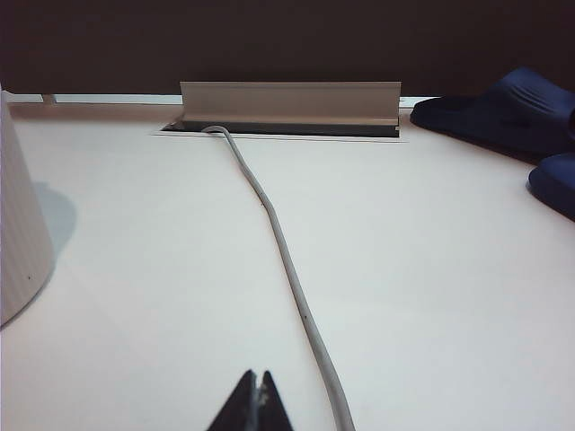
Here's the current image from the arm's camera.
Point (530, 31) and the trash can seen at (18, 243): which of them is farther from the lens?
point (530, 31)
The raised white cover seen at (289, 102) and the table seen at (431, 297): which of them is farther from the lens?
raised white cover
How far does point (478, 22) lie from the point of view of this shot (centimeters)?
60
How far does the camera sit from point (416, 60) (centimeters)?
64
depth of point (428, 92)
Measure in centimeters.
67
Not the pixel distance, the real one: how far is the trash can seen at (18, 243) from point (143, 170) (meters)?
0.25
